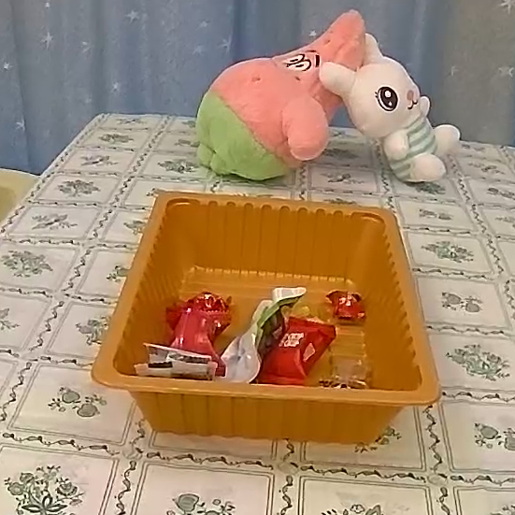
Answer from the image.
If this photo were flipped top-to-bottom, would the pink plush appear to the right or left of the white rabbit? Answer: Left
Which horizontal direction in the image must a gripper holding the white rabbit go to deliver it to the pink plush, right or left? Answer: Left
